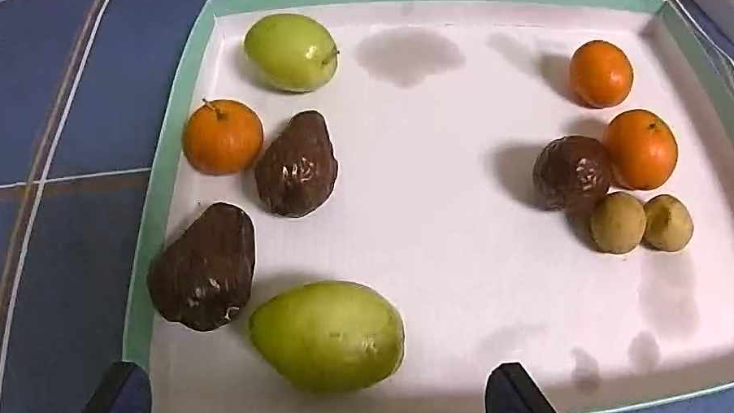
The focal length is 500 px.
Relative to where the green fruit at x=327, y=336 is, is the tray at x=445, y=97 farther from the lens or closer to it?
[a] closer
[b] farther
b
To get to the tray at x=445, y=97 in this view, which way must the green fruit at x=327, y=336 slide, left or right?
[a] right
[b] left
a
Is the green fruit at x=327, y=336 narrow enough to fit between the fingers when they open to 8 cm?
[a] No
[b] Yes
b
